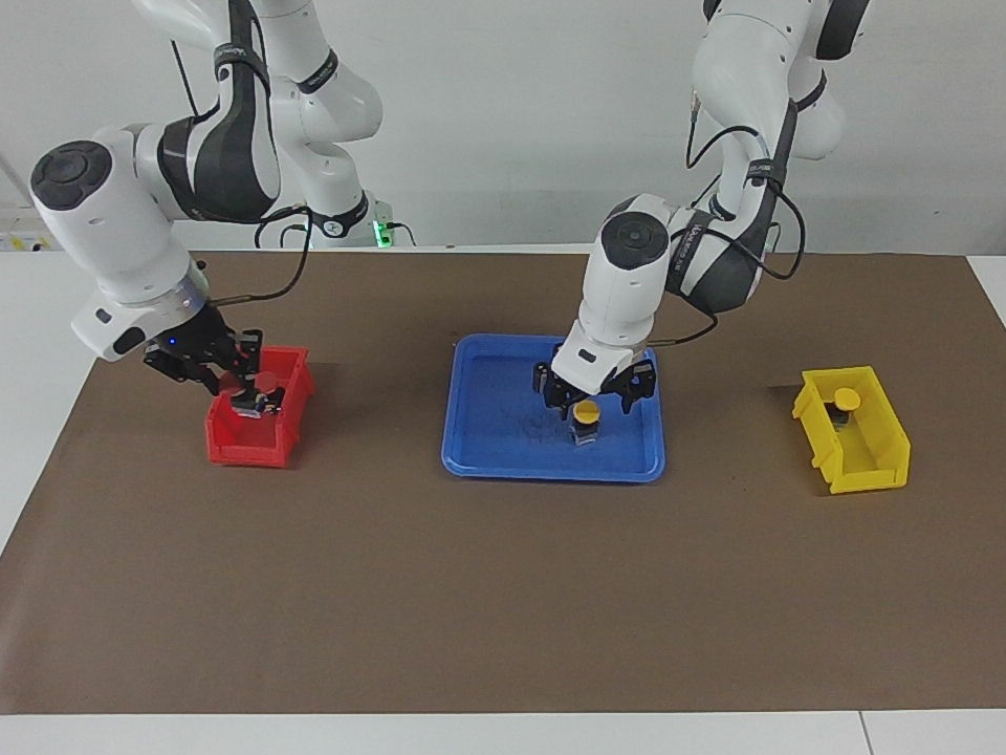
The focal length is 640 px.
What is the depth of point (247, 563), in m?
0.884
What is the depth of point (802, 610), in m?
0.858
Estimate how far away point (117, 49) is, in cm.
150.7
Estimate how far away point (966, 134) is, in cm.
179.5
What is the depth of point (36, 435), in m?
0.992
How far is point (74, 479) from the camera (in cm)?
95.0
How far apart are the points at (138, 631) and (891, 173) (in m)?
2.095
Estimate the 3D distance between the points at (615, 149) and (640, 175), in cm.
12.3
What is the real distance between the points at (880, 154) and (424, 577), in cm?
174.4
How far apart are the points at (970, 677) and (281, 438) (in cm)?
97.7
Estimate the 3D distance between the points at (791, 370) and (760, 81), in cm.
51.9
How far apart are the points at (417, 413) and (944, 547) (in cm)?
80.1
